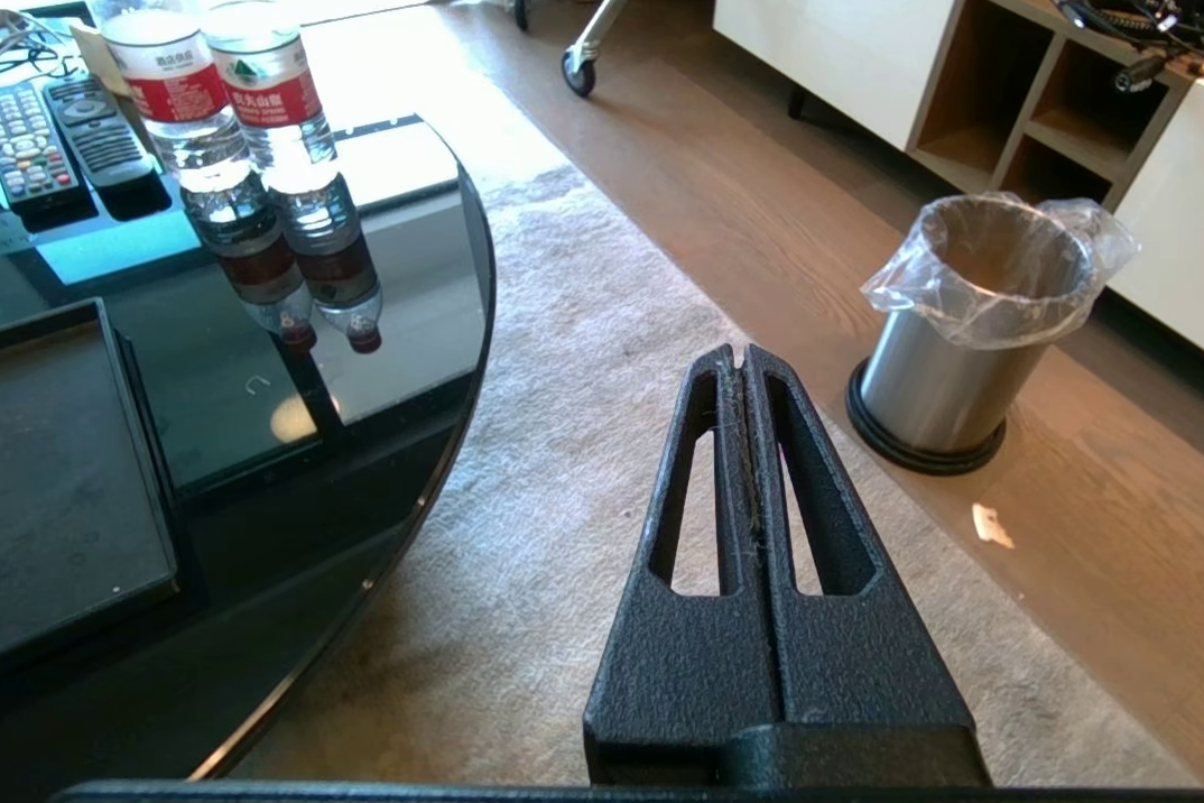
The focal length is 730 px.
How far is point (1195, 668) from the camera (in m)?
0.850
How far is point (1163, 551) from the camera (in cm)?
95.1
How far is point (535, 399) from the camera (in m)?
1.048
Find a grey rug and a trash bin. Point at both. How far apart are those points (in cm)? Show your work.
Grey rug: at (443, 703), depth ≈ 77.1 cm
Trash bin: at (1030, 255), depth ≈ 90.6 cm
Gap in the image plane ≈ 85.2 cm
Depth gap = 90.6 - 77.1 = 13.5 cm
Total distance = sqrt(gap in the image plane^2 + depth gap^2) = sqrt(85.2^2 + 13.5^2) = 86.3 cm
